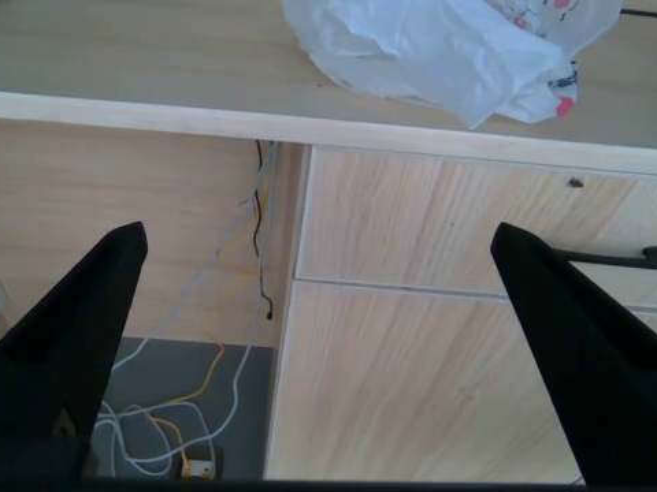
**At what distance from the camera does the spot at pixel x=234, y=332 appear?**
approx. 122.2 centimetres

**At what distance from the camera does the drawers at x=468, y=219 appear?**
approx. 34.1 centimetres

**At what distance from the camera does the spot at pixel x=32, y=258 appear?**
approx. 101.7 centimetres

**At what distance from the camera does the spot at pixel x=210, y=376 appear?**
approx. 117.1 centimetres

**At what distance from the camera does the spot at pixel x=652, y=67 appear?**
approx. 43.5 centimetres

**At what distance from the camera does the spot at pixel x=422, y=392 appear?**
approx. 51.1 centimetres

